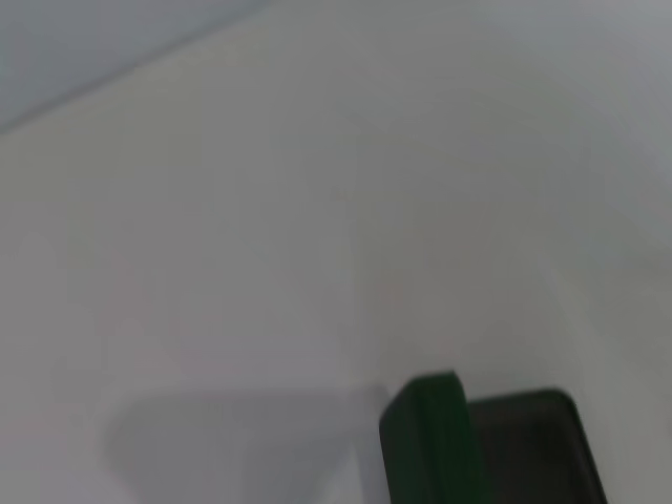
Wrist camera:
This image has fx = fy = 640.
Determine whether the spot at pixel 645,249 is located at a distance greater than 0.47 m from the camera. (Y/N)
Y.
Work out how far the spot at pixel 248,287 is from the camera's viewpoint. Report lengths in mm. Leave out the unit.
614
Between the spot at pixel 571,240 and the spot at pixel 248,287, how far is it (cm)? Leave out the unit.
31.3
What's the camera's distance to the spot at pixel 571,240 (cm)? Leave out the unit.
61.5
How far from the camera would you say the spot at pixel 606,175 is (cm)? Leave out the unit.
63.9
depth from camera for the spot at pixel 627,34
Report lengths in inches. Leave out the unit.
27.6
